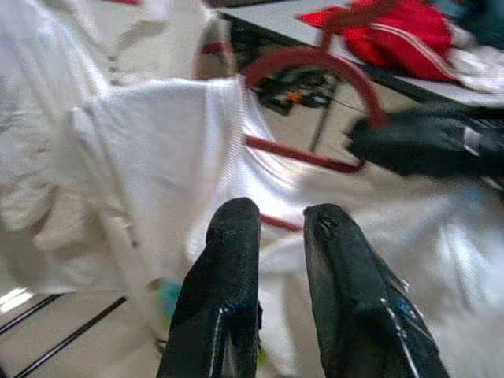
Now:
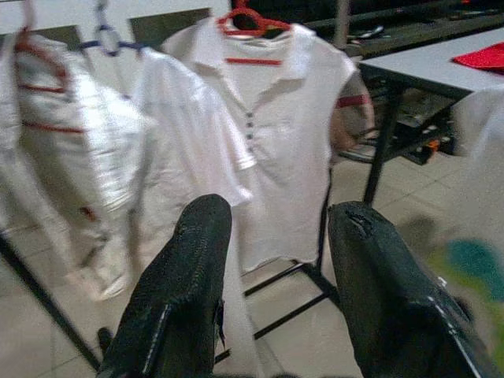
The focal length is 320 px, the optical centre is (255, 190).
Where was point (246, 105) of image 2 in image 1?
[105, 47]
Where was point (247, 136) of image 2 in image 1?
[112, 82]
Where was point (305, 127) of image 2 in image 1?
[171, 72]
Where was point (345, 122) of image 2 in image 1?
[209, 69]
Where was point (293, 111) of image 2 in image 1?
[157, 55]
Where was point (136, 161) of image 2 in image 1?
out of view
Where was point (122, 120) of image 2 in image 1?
out of view
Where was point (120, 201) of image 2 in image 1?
out of view
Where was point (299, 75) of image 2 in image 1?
[160, 18]
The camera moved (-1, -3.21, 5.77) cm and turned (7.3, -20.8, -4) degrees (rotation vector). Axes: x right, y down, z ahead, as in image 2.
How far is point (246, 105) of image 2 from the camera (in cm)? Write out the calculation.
In image 1: (105, 47)
Lens distortion: small
With the camera's turn undone = (105, 47) rotated by (-7.3, 20.8, 4) degrees = (242, 99)
Shift in y = 99 - 105 = -6 px, too small to triangulate
Depth by eye: about 60.6 cm
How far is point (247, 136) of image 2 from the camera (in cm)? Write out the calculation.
In image 1: (112, 82)
Lens distortion: small
With the camera's turn undone = (112, 82) rotated by (-7.3, 20.8, 4) degrees = (245, 128)
Shift in y = 128 - 136 = -8 px, too small to triangulate
Depth by eye: about 63.7 cm
